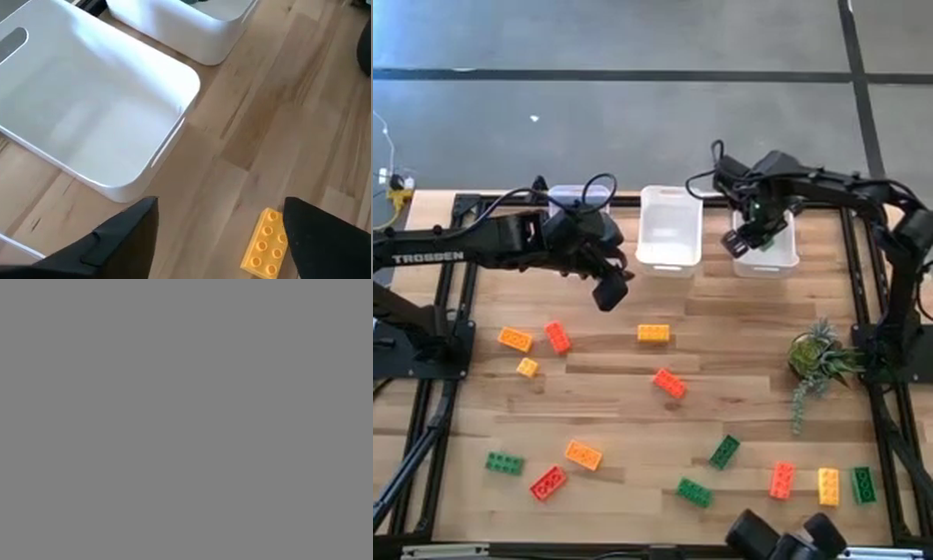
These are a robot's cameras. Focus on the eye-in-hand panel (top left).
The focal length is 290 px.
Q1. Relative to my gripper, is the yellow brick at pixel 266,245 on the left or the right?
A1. The side of the gripper that the yellow brick at pixel 266,245 is on is the right.

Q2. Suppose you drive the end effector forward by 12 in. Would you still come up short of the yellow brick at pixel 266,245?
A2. No

